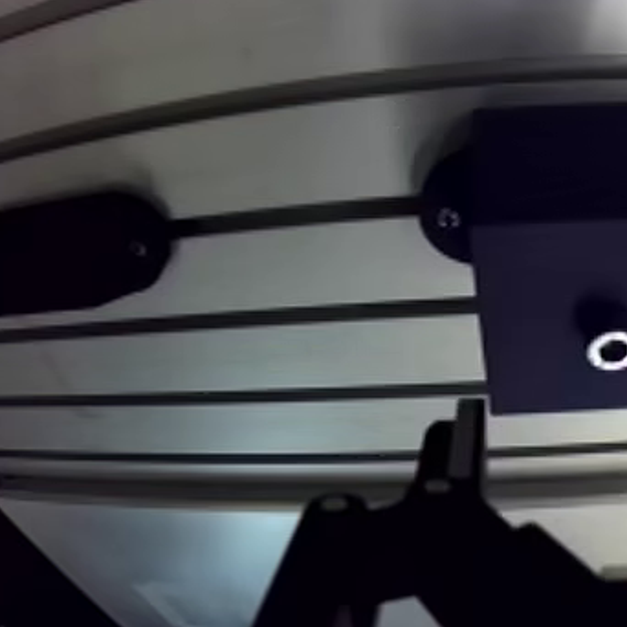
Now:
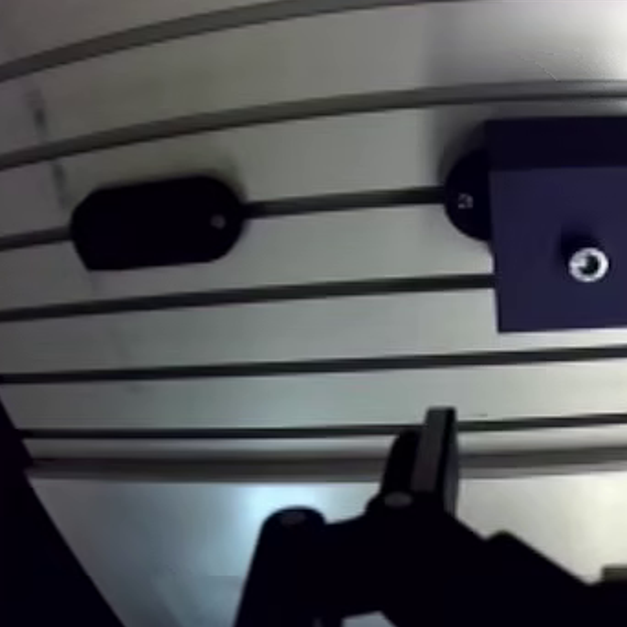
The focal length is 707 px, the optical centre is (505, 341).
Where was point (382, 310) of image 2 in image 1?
[354, 338]
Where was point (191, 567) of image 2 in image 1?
[174, 578]
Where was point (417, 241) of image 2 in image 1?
[387, 260]
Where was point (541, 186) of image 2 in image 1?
[550, 243]
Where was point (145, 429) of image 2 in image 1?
[104, 453]
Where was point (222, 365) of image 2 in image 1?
[176, 391]
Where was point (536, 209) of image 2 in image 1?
[542, 273]
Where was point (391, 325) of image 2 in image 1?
[367, 353]
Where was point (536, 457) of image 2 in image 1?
[547, 483]
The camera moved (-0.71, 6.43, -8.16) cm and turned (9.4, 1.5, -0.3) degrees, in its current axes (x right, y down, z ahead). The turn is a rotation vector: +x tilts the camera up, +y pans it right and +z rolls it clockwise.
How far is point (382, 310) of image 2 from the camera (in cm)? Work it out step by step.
Same point in image 1: (354, 338)
Lens distortion: small
With the camera's turn undone = (354, 338) rotated by (-9.4, -1.5, 0.3) degrees = (332, 454)
Shift in y = 454 − 310 = 144 px
Pixels from centre = 454 − 341 = 113 px
Depth = (focal length × move down − pixels from centre × move ahead) ÷ shift = (707 × 6.43 − 113 × (-8.16)) ÷ 144 = (4546.01 − (-922.08)) ÷ 144 = 5468.09 ÷ 144 = 38.0 cm
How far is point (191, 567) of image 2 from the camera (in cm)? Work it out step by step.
Same point in image 1: (174, 578)
Lens distortion: too large to triangulate
Depth by eye ≈ 48.5 cm
